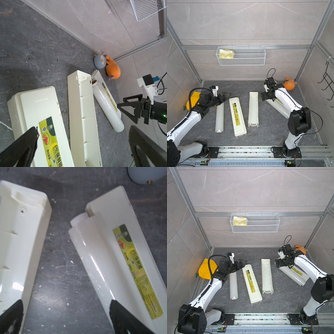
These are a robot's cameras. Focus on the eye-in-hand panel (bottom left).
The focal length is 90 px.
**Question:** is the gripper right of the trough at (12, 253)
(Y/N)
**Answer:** Y

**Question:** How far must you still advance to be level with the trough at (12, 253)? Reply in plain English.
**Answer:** 0.148 m from the fingertips.

